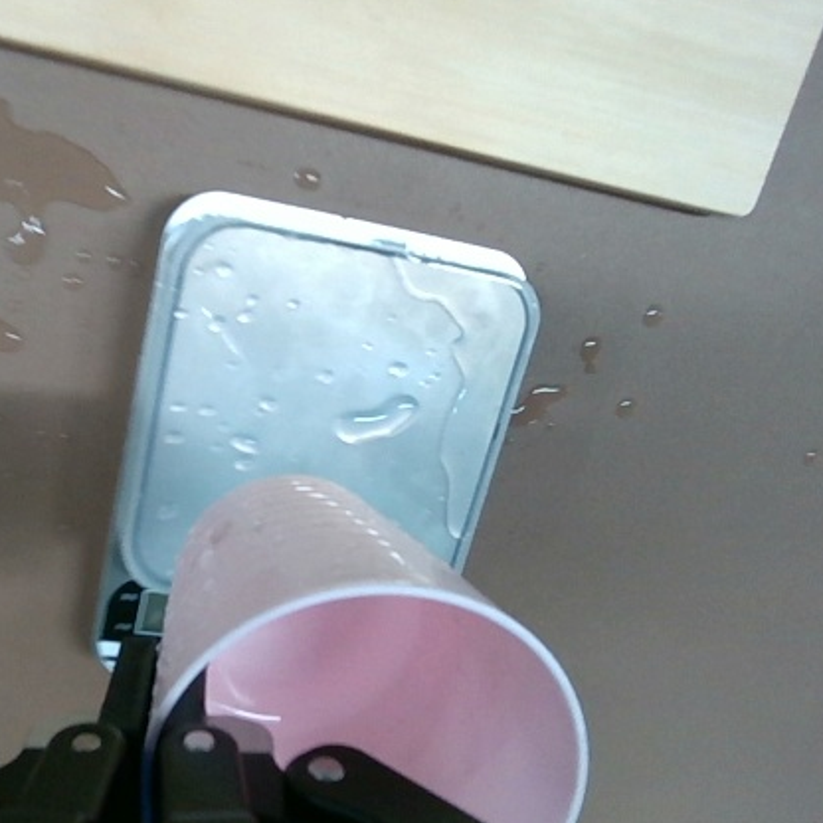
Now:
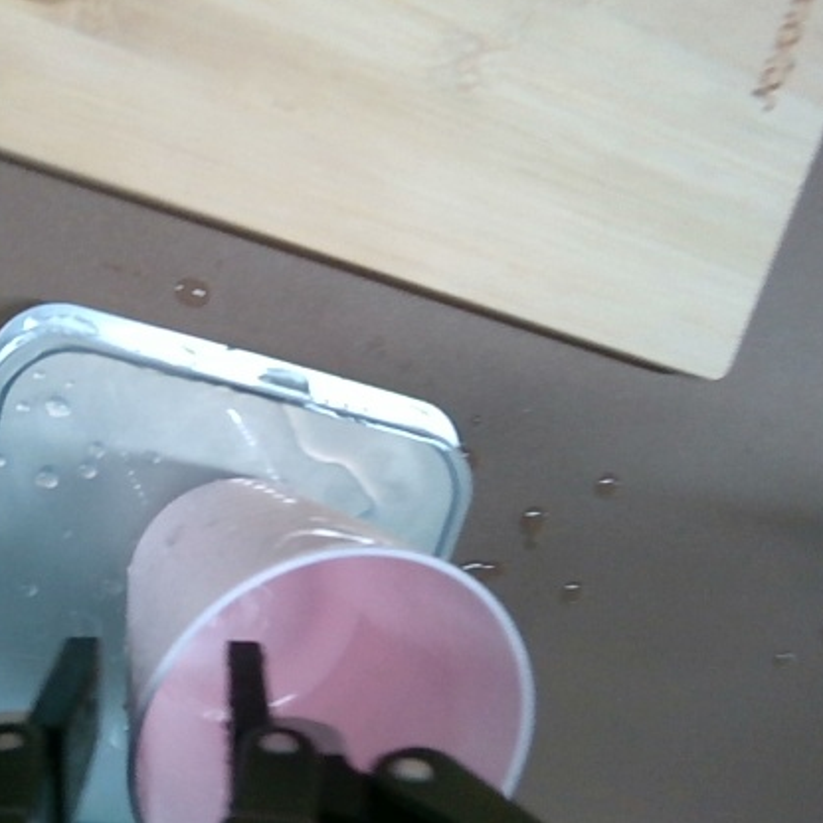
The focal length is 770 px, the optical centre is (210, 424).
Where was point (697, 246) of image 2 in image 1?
[725, 102]
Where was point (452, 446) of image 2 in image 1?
[524, 284]
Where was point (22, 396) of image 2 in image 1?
[198, 264]
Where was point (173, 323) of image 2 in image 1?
[294, 205]
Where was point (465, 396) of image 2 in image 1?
[531, 247]
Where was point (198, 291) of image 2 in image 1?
[312, 177]
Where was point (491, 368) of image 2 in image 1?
[551, 223]
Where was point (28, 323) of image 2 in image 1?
[191, 210]
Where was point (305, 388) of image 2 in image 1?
[404, 246]
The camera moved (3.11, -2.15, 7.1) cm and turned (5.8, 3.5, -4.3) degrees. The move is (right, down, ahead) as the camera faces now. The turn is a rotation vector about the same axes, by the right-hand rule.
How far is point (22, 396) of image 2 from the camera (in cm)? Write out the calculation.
Match in image 1: (198, 264)
Lens distortion: small
Corrected for the turn = (198, 264) rotated by (-5.8, -3.5, 4.3) degrees = (160, 341)
Disparity in x = 160 - 22 = 138 px
Pixels from centre = 160 - 210 = -50 px
Depth = (focal length × move right - pixels from centre × move ahead) / disparity = (770 × 3.11 - (-50) × 7.1) / 138 = (2394.7 - (-355)) / 138 = 2749.7 / 138 = 19.9 cm
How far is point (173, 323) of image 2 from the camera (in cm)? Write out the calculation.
Match in image 1: (294, 205)
Lens distortion: small
Corrected for the turn = (294, 205) rotated by (-5.8, -3.5, 4.3) degrees = (258, 293)
Disparity in x = 258 - 173 = 85 px
Pixels from centre = 258 - 210 = 48 px
Depth = (focal length × move right - pixels from centre × move ahead) / disparity = (770 × 3.11 - 48 × 7.1) / 85 = (2394.7 - 340.8) / 85 = 2053.9 / 85 = 24.2 cm
